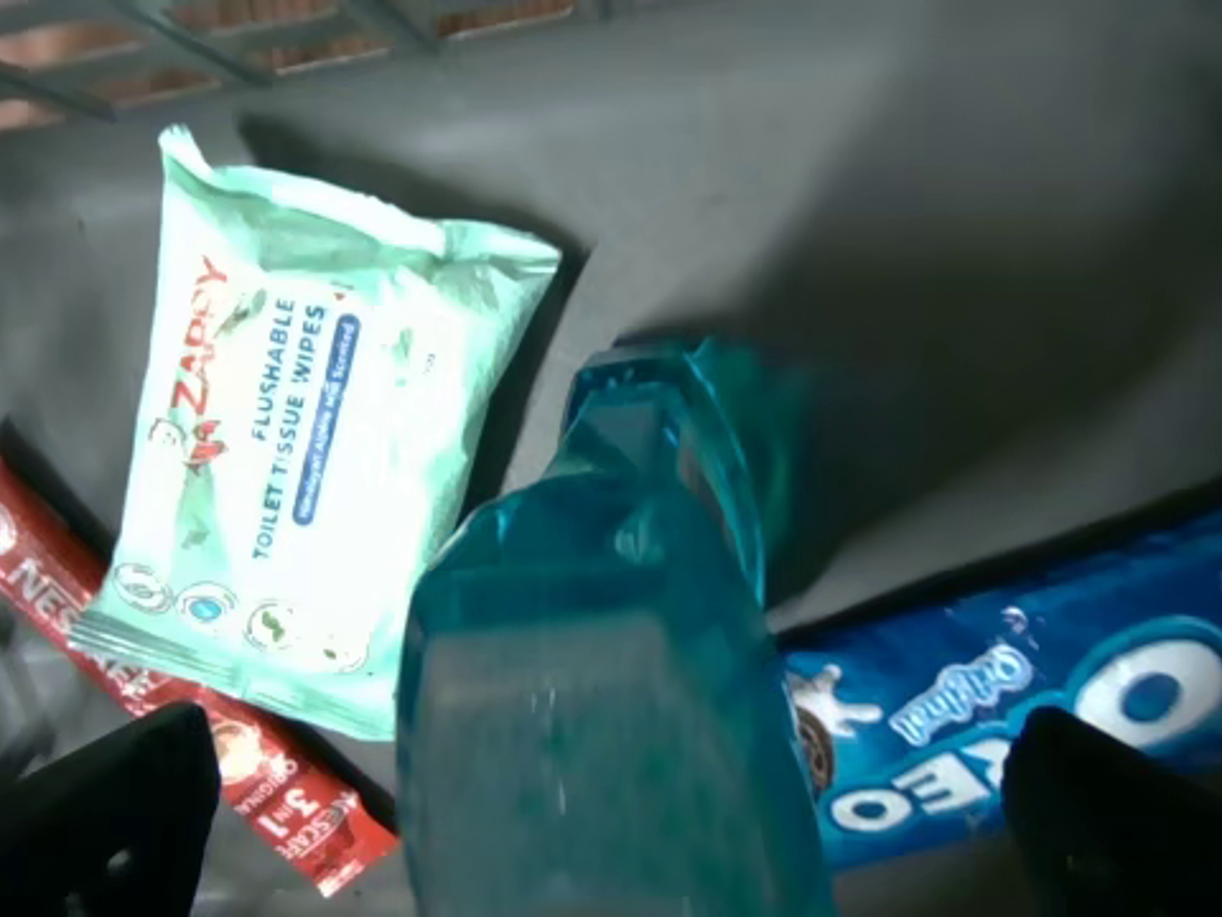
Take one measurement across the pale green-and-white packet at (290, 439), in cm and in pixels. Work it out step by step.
True size ≈ 7.0 cm
Opposite edges: (143, 394), (462, 492)
Apparent size = √((462 - 143)² + (492 - 394)²) = 334 px
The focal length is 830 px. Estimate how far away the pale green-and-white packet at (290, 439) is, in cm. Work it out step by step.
Depth = focal length × true size / apparent size = 830 × 7.0 / 334 = 17.4 cm
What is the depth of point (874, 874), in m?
0.21
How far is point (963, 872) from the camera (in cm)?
20.8
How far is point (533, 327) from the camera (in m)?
0.19
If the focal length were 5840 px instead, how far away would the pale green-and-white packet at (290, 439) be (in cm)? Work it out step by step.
Depth = focal length × true size / apparent size = 5840 × 7.0 / 334 = 122.4 cm
